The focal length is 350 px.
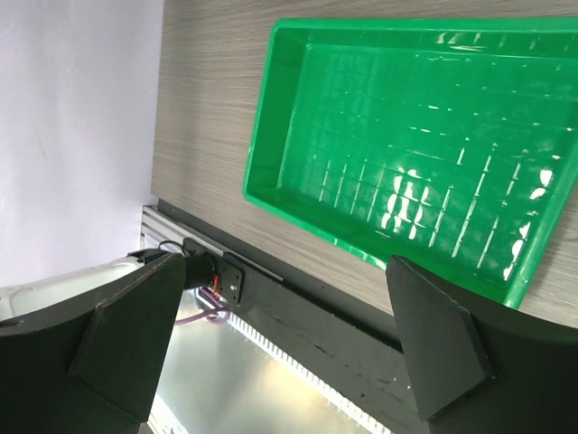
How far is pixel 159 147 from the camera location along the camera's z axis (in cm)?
81.8

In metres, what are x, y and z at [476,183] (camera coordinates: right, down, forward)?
(0.191, -0.033, 0.360)

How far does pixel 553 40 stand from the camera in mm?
278

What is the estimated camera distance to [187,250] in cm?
74.7

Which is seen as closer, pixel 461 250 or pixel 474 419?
pixel 474 419

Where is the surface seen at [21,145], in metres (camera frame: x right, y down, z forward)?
(-0.521, -0.138, 0.676)

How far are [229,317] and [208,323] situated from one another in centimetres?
8.0

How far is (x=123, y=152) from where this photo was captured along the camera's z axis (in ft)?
2.667

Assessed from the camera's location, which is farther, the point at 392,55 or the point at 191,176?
the point at 191,176

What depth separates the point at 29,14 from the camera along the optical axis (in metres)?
0.633

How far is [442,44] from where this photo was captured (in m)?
0.353

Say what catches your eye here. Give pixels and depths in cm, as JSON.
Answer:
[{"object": "tray", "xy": [424, 136], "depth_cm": 39.4}]

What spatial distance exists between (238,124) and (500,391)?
59.6 centimetres

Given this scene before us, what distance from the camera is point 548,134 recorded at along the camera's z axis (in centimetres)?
31.6

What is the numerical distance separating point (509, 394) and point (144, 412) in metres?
0.101

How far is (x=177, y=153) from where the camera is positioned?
2.510ft

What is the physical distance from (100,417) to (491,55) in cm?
40.9
